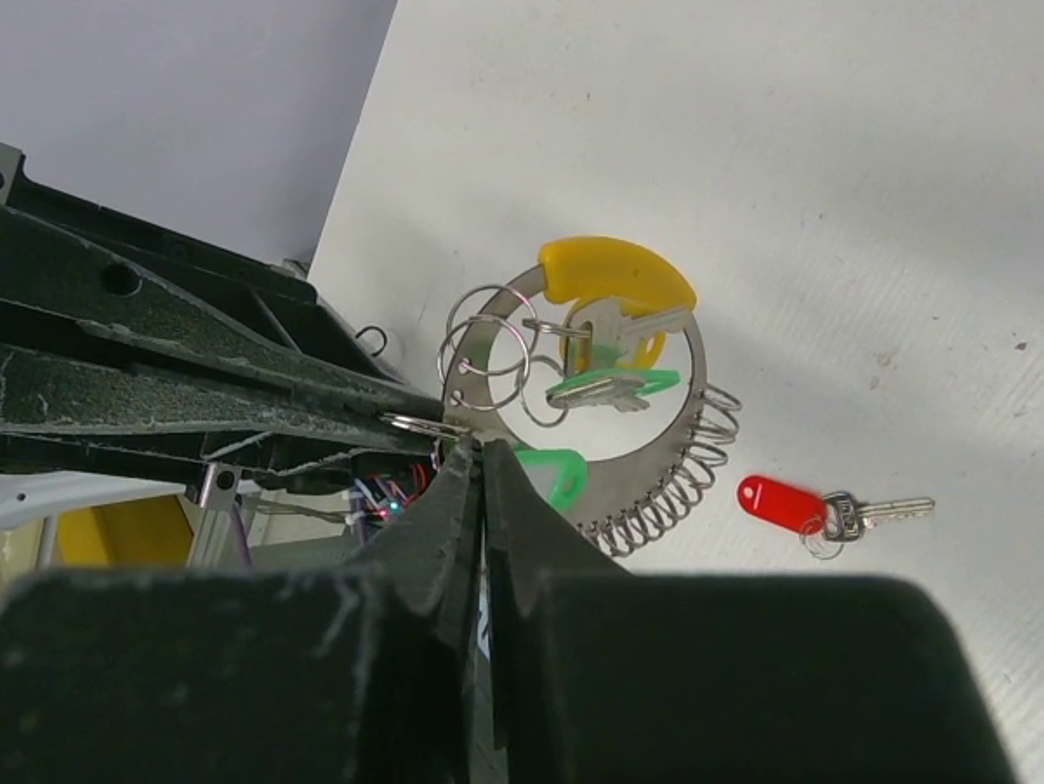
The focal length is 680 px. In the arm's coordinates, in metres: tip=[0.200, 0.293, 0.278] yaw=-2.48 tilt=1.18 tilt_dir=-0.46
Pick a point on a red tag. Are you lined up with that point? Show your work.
Red tag: pixel (794, 510)
Going straight down, the gripper lands at: (872, 447)
Offset right in the image ~ -0.038 m
Offset up in the image ~ -0.033 m
Image right, in the arm's axes = (cos(yaw), sin(yaw)) = (cos(-2.48), sin(-2.48)) = (-0.789, -0.614)
Image up, in the arm's axes = (-sin(yaw), cos(yaw)) = (0.614, -0.789)
Move = offset right * image right + offset up * image up = -0.038 * (-0.789, -0.614) + (-0.033) * (0.614, -0.789) = (0.010, 0.049) m
Goal = tip + move = (0.200, 0.293) + (0.010, 0.049) = (0.210, 0.342) m
Distance to move = sqrt(0.010**2 + 0.049**2) = 0.050 m
Lined up (within 0.02 m)? 0.050 >= 0.02, so no
